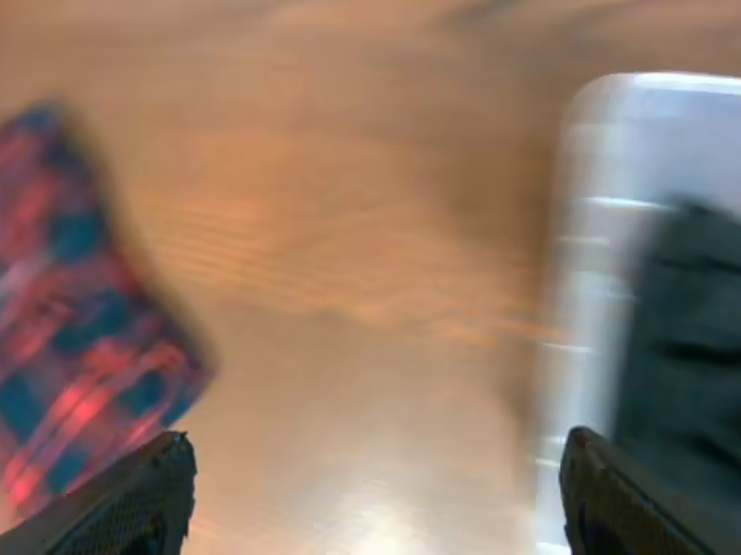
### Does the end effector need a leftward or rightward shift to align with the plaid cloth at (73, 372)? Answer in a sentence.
To center on the plaid cloth at (73, 372), the arm must translate left.

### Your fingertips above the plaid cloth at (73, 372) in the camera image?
No.

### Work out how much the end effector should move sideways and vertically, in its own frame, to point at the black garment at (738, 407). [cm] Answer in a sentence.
The alignment correction needed for the black garment at (738, 407) in the tool frame is 22.0cm right and 12.6cm down.

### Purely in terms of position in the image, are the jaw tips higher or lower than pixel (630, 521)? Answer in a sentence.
The jaw tips are higher in the image.

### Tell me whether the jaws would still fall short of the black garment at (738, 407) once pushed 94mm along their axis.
Yes

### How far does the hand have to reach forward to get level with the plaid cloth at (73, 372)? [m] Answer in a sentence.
Looking down the gripper's axis, the fingertips are behind the plaid cloth at (73, 372) by 0.231m.

